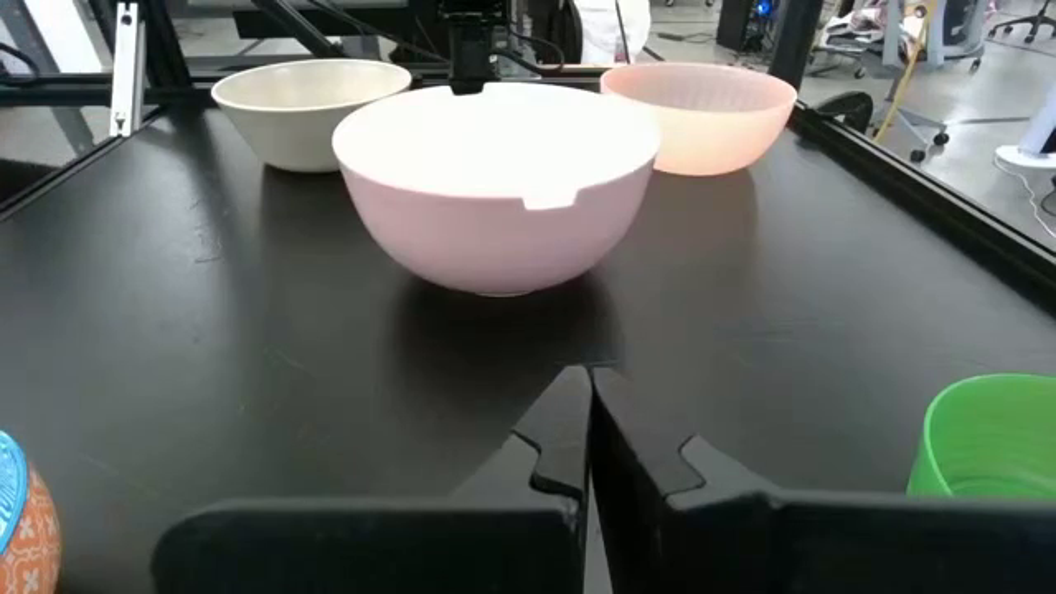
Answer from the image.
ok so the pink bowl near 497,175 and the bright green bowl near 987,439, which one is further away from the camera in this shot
The pink bowl.

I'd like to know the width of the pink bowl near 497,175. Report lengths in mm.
160 mm.

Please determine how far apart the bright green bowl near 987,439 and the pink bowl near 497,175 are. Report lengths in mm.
310 mm.

